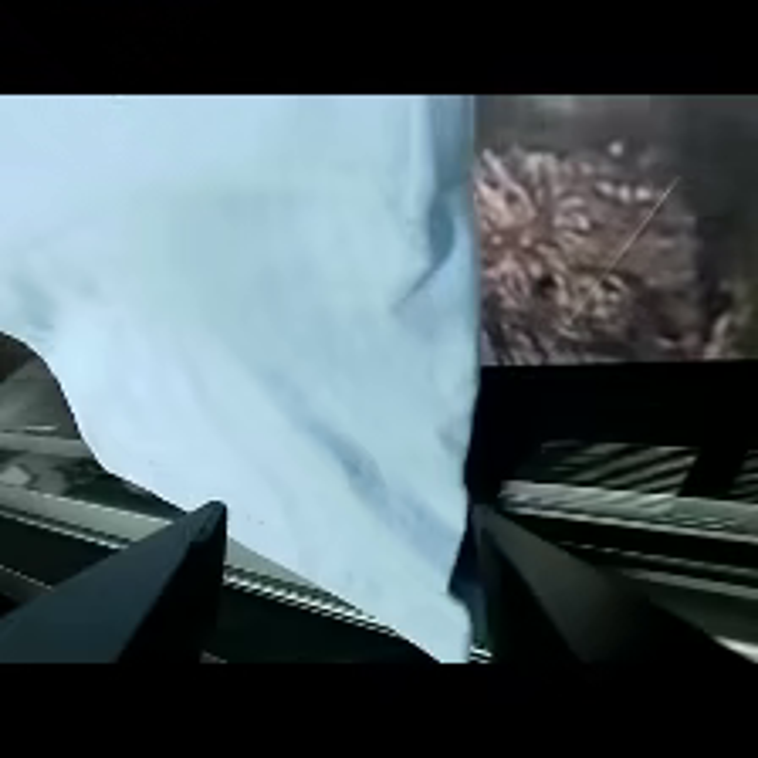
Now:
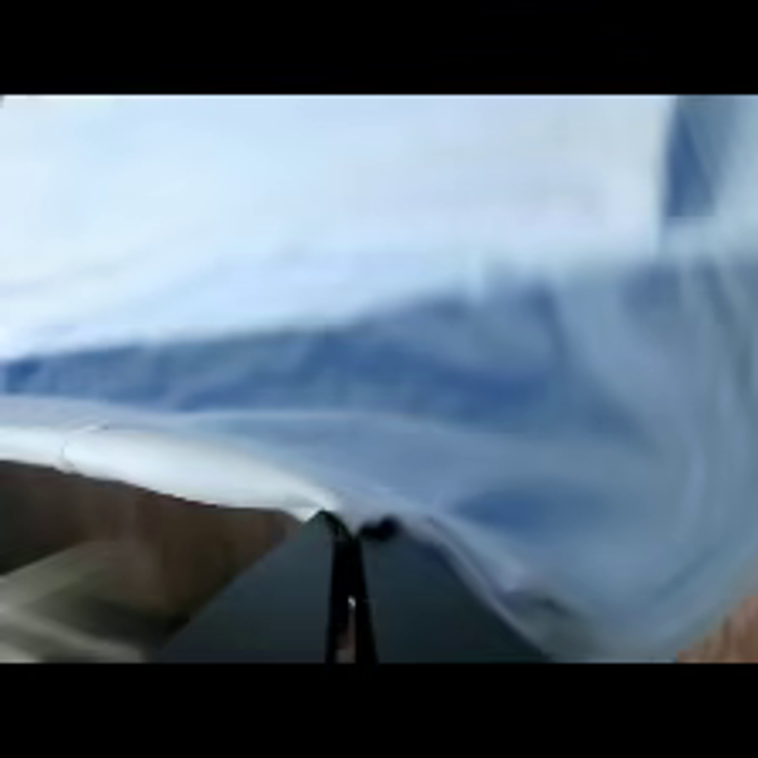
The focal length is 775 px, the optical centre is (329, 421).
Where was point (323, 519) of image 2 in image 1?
on the gripper
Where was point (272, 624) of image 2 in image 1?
on the gripper
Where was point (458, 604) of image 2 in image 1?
on the gripper
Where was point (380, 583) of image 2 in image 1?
on the gripper
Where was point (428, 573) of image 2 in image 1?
on the gripper
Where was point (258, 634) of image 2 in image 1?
on the gripper
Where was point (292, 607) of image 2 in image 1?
on the gripper
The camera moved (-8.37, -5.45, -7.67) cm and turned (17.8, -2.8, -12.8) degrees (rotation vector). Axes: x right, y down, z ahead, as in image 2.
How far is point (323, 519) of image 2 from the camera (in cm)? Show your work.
Same point in image 1: it moves with the camera, so can't triangulate
Estimated depth ≈ 15.4 cm
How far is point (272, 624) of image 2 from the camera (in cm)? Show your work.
Same point in image 1: it moves with the camera, so can't triangulate
Estimated depth ≈ 10.8 cm
